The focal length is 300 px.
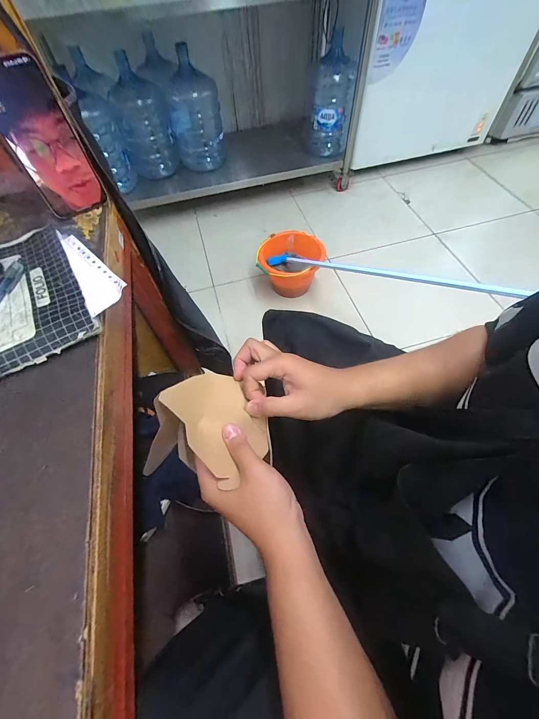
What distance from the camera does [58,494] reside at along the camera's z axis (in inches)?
9.56

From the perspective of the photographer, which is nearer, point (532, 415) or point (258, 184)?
point (532, 415)

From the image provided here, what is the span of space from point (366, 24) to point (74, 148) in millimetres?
1414

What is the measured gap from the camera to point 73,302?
32.5 cm

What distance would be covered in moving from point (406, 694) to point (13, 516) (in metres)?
0.347

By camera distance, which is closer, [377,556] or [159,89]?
[377,556]

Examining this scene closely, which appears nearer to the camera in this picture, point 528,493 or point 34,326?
point 528,493

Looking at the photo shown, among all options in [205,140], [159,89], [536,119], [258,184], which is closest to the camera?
[159,89]

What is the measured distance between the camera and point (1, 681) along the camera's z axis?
18.9 centimetres

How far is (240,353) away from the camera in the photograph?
36.8cm

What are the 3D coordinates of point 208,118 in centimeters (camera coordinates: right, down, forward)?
(-28.6, -112.7, 138.3)

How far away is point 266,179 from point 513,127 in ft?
5.380

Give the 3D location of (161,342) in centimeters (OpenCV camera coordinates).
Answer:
(-30.4, -4.7, 83.0)

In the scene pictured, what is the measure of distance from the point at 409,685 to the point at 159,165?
1.888 m

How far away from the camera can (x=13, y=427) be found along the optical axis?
0.900 ft

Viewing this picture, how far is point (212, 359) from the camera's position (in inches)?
36.11

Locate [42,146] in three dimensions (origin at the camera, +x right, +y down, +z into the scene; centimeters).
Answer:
(-28.2, -26.5, 36.7)

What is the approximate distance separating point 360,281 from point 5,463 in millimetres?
1220

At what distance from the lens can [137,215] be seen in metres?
1.519

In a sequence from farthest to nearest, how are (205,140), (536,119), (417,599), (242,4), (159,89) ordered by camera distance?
(536,119) → (205,140) → (159,89) → (242,4) → (417,599)

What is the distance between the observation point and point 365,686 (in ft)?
0.734

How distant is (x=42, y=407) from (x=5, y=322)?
0.108m

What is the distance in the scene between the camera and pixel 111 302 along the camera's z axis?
0.330 metres
